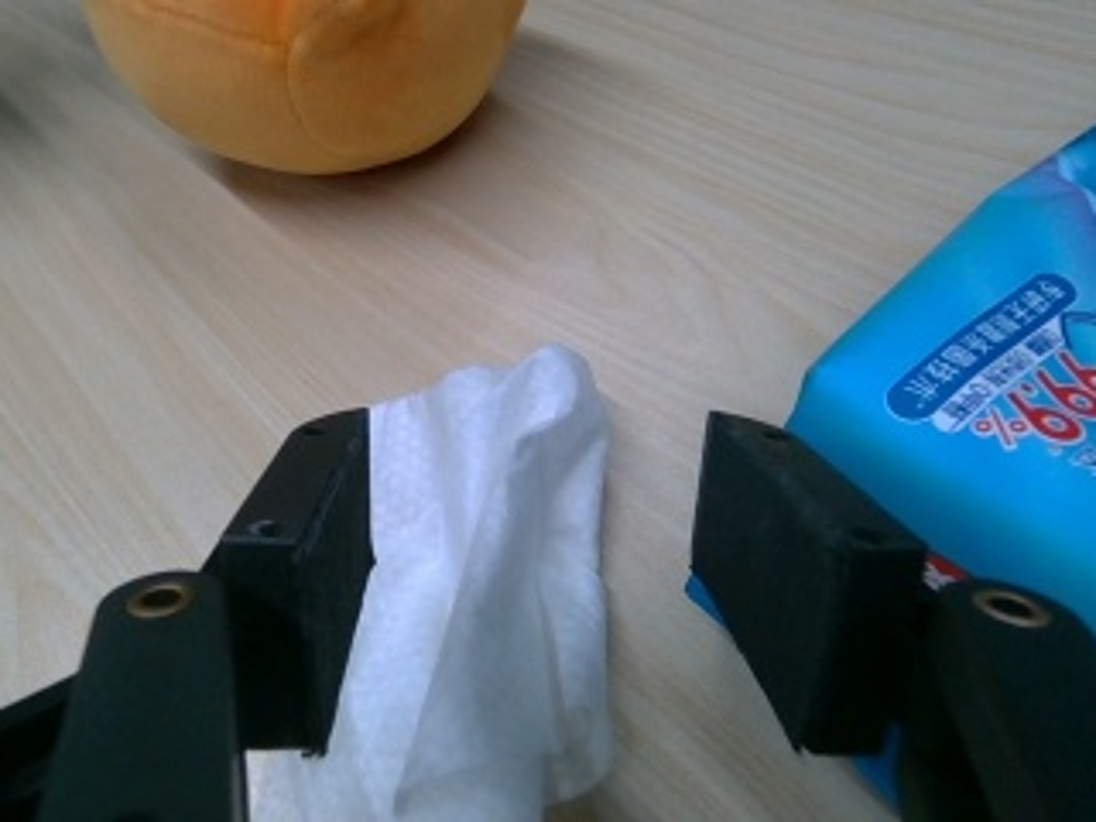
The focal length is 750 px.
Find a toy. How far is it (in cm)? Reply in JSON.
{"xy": [313, 87], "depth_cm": 20.6}
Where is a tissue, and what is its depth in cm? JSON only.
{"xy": [470, 734], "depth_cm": 12.4}
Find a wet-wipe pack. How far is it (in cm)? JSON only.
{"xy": [994, 402], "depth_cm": 9.7}
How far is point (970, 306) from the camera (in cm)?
11.0
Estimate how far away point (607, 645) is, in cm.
14.9
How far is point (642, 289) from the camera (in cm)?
20.6
